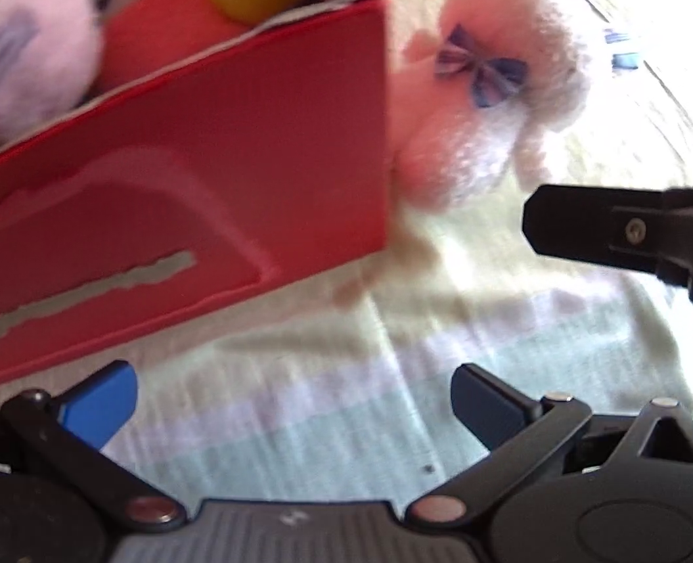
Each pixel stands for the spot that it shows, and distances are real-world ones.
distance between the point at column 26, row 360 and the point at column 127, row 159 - 13.3 centimetres
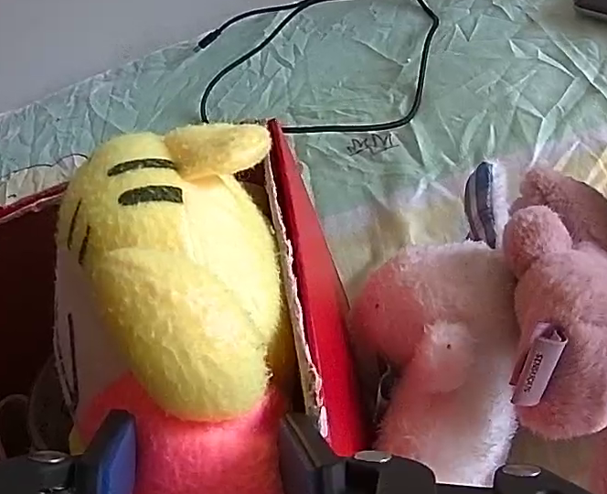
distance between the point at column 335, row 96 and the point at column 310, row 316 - 32.0 centimetres
